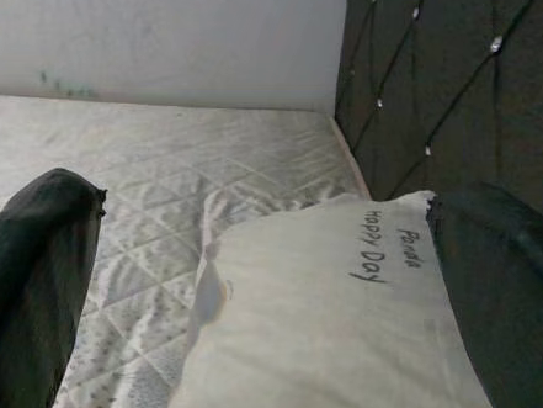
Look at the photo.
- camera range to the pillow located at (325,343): 39.8 cm
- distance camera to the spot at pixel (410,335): 40.4 cm
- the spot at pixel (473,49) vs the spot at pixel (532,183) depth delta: 11.6 cm
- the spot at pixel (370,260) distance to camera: 49.2 cm
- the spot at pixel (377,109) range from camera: 96.7 cm
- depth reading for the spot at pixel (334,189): 99.4 cm
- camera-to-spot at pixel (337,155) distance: 113.0 cm
